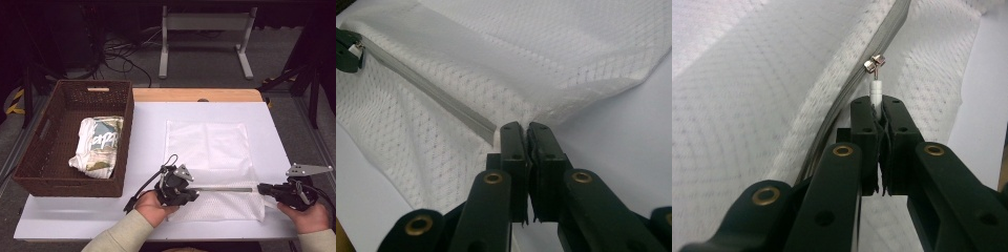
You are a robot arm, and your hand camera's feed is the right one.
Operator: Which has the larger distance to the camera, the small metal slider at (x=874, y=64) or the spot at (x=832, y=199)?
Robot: small metal slider at (x=874, y=64)
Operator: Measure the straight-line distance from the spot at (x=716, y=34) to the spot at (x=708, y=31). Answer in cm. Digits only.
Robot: 0.5
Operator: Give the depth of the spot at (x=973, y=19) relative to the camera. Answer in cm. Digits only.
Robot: 20.6
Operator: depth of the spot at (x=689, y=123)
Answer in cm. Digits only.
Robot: 13.0
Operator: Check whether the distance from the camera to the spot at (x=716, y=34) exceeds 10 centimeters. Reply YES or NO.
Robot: YES.
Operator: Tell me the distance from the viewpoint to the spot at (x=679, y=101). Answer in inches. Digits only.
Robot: 5.2
